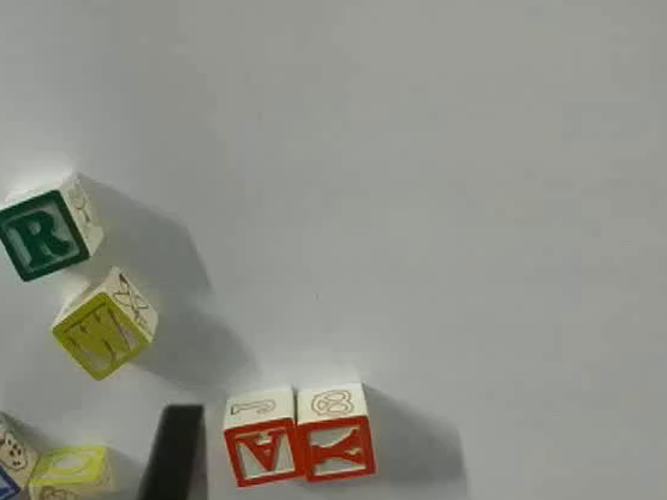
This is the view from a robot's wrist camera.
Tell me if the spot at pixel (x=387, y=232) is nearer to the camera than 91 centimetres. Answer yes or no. yes
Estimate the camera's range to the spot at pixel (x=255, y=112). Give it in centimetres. 35.6 centimetres
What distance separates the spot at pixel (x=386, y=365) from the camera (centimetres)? 39.8 centimetres
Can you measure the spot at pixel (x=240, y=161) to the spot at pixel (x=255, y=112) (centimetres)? 2.1 centimetres
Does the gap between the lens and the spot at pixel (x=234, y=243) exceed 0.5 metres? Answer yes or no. no
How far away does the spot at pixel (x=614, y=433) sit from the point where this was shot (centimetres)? 41.7 centimetres
